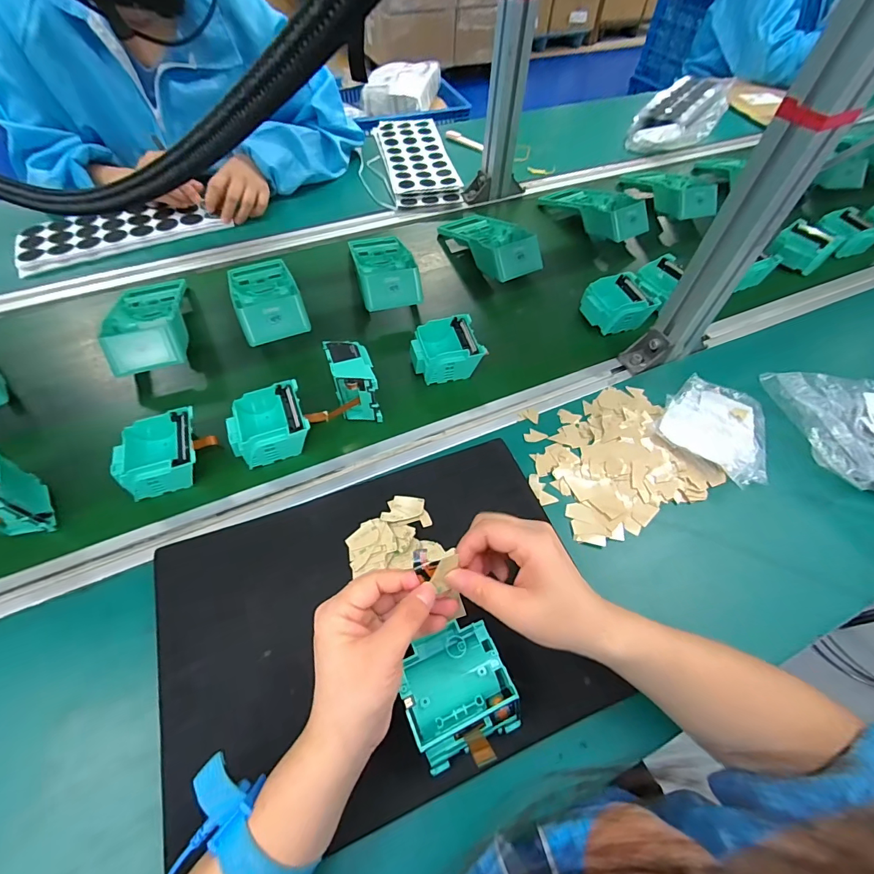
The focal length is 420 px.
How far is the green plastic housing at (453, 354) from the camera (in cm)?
51.9
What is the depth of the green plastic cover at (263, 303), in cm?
55.9
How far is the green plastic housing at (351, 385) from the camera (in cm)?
46.0
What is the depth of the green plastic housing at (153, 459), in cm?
42.4
